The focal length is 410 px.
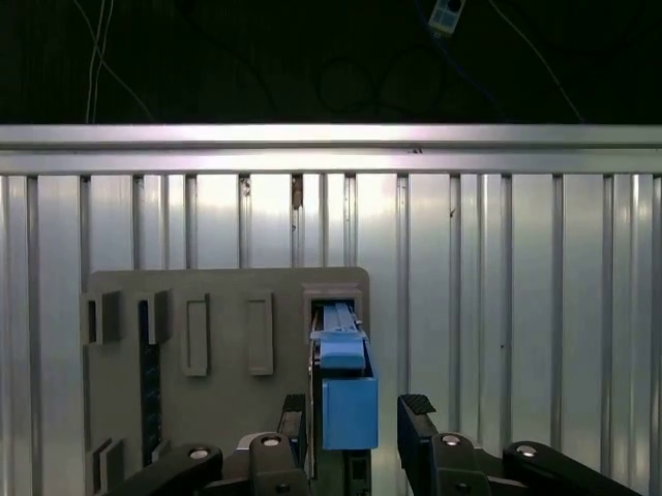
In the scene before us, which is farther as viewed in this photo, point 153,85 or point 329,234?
point 153,85

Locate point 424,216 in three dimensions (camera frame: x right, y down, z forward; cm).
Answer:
(7.3, -2.8, 31.3)

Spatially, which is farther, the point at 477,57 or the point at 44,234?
the point at 477,57

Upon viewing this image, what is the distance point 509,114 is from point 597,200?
0.957 m

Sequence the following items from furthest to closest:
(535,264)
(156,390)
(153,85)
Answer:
(153,85) → (535,264) → (156,390)

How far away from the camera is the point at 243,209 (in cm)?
31.2

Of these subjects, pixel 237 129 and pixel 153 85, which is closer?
pixel 237 129

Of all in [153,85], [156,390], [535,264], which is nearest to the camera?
[156,390]

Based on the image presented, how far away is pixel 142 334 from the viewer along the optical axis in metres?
0.277

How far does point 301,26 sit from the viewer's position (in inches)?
44.56

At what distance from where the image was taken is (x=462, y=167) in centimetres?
31.1

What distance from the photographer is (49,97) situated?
3.730ft

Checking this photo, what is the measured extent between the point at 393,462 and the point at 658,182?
0.301m

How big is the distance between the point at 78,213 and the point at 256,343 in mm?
167

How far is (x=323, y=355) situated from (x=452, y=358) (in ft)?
0.654

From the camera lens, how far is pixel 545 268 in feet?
1.033

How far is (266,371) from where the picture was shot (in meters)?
0.291

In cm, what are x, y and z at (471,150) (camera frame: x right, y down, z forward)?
(10.9, -7.8, 31.3)

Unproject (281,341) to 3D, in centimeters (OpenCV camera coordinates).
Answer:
(-3.4, 6.5, 29.9)

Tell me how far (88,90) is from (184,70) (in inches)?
10.64

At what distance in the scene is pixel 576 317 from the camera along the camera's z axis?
12.45 inches

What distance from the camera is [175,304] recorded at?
0.973ft

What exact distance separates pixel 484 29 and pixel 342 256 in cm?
113.1
